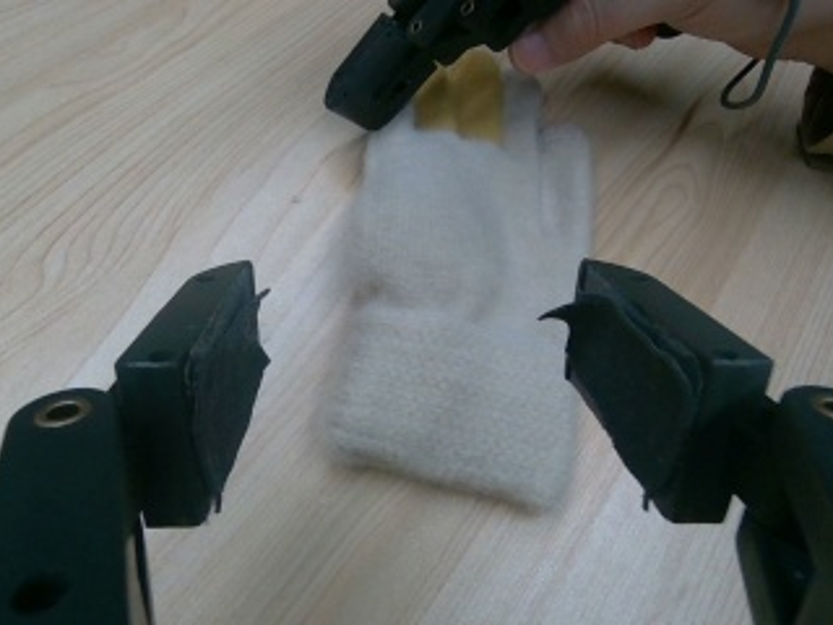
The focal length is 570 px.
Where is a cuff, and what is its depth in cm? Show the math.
Location: (451, 391)
Opposite edges: (344, 365), (573, 425)
Apparent size = √((573 − 344)² + (425 − 365)²) = 237 px
Physical size ≈ 7.5 cm
Distance from the camera = focal length × physical size / apparent size = 570 × 7.5 / 237 = 18.0 cm
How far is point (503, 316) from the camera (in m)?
0.19
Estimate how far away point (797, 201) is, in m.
0.25
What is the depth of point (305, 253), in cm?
21.1
